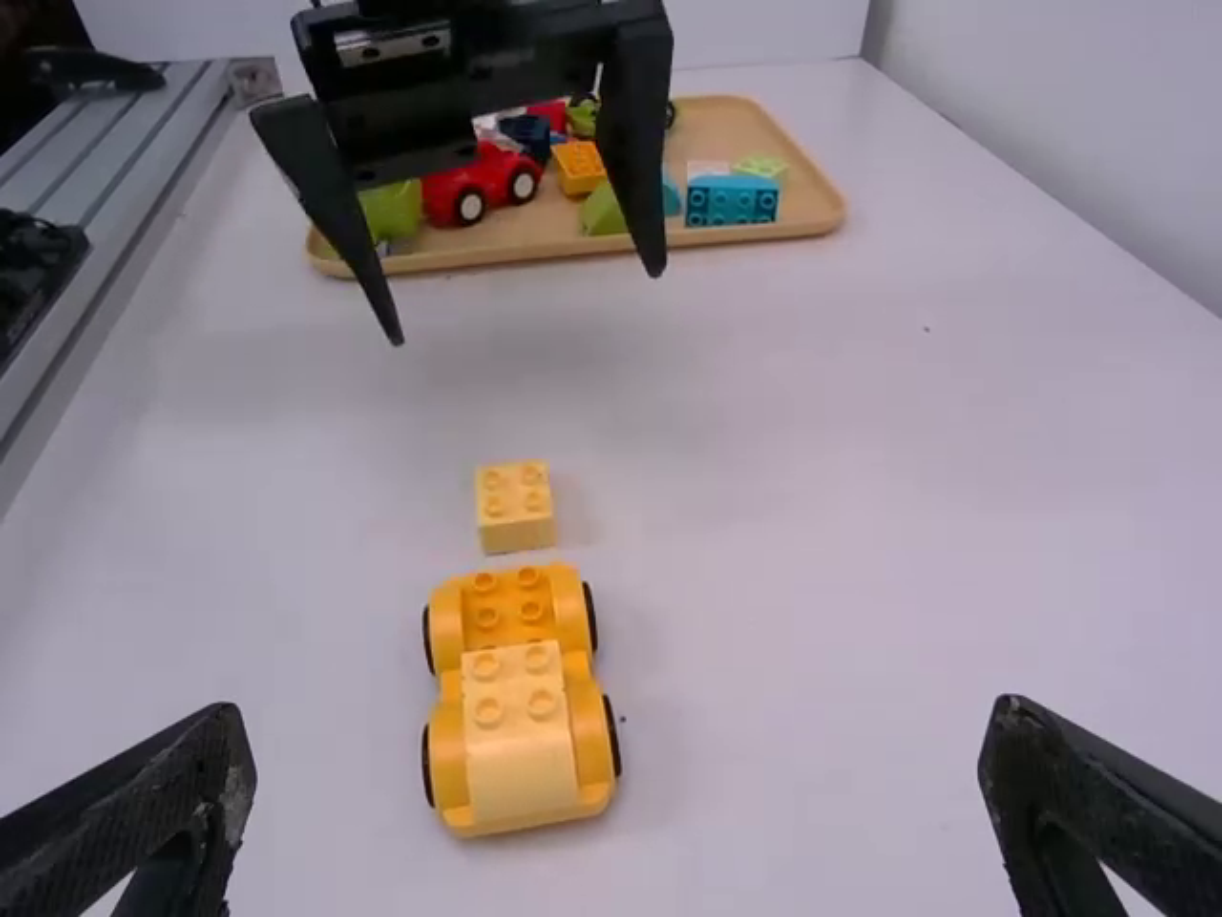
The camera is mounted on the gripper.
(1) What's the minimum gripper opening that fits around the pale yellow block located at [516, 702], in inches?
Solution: 1.2 inches
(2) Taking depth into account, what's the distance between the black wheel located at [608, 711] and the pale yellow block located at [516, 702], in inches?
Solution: 1.2 inches
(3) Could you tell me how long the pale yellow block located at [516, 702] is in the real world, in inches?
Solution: 2.1 inches
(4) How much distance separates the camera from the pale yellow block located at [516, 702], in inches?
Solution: 9.0 inches
